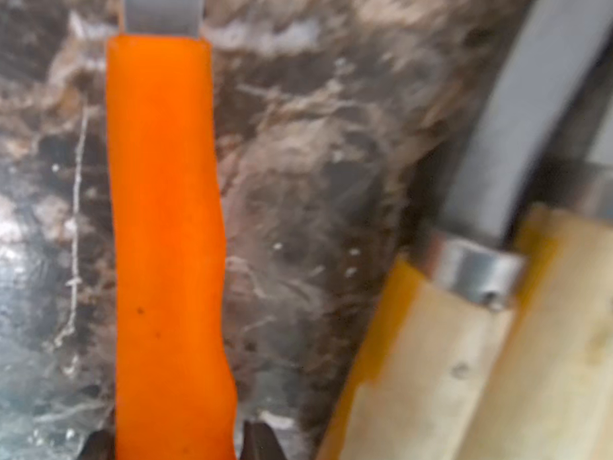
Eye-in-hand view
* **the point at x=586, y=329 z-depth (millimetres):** 92
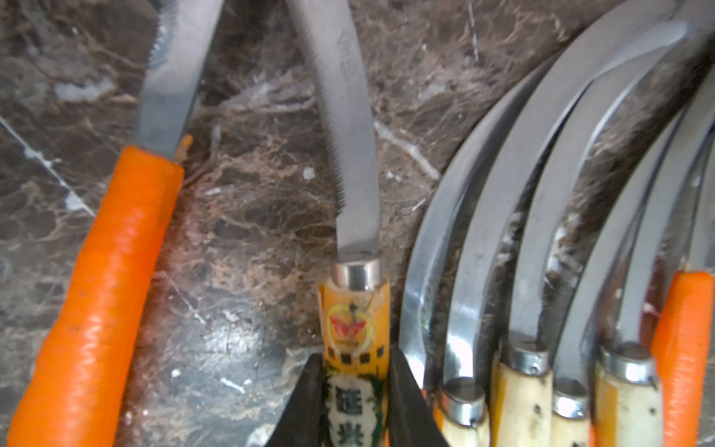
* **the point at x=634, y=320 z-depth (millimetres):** 107
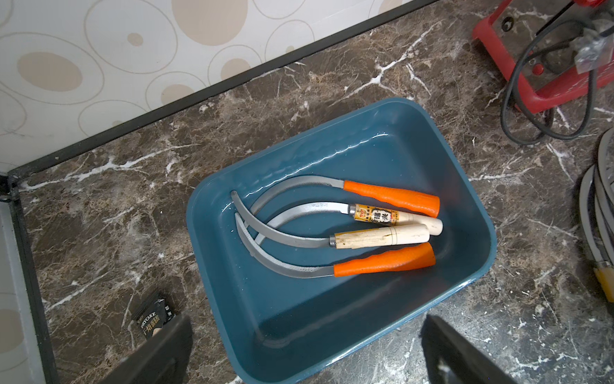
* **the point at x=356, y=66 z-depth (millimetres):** 428
